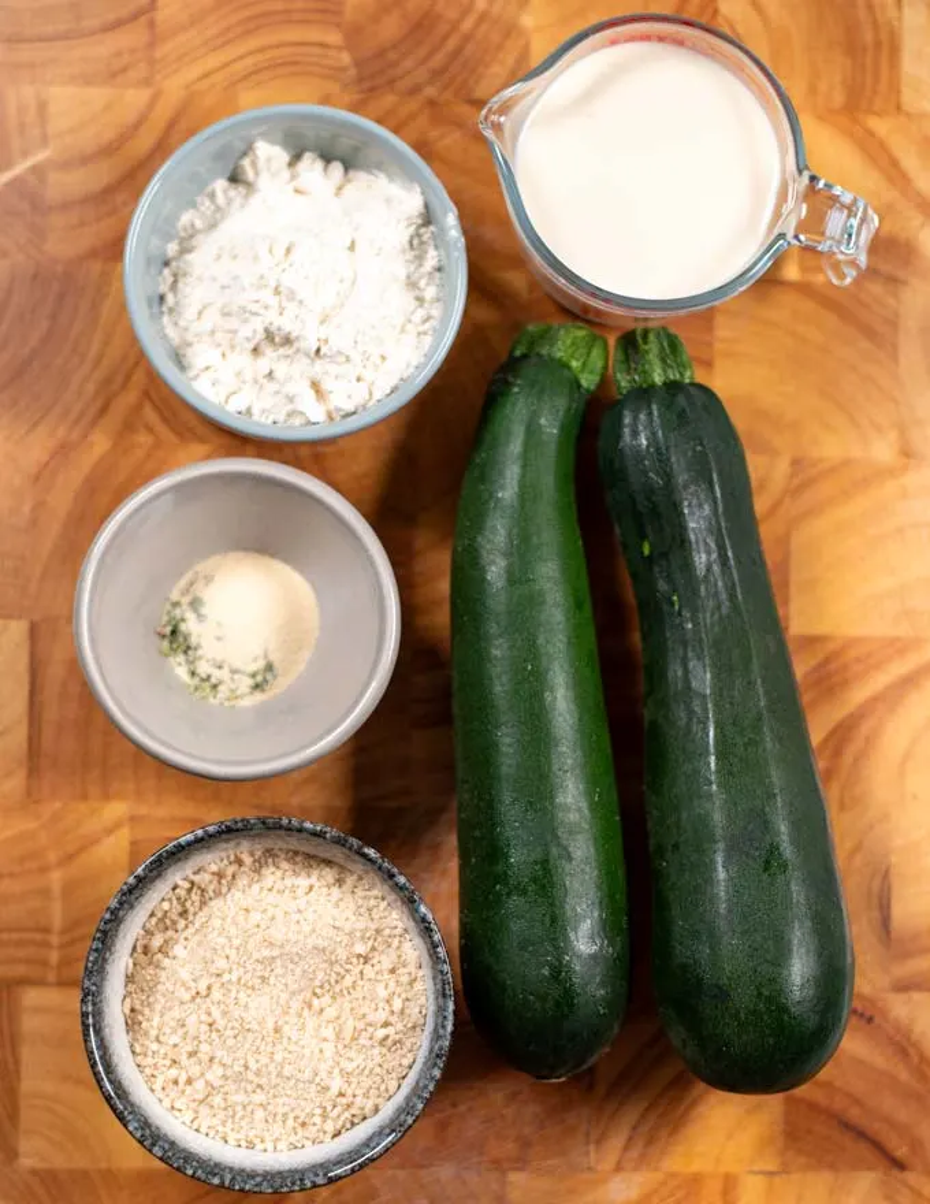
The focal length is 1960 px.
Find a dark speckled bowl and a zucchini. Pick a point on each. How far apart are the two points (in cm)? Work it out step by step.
Dark speckled bowl: at (130, 1078), depth ≈ 55.6 cm
Zucchini: at (534, 725), depth ≈ 57.0 cm
Difference across the image ≈ 15.2 cm
Depth difference = 57.0 − 55.6 = 1.4 cm
Straight-line distance = √(difference across the image² + depth difference²) = √(15.2² + 1.4²) = 15.3 cm
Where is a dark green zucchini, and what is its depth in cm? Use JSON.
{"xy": [720, 746], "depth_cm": 56.8}
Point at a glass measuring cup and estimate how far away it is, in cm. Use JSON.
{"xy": [791, 208], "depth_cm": 58.3}
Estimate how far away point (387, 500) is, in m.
0.62
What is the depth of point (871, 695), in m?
0.62
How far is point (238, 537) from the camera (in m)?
0.59
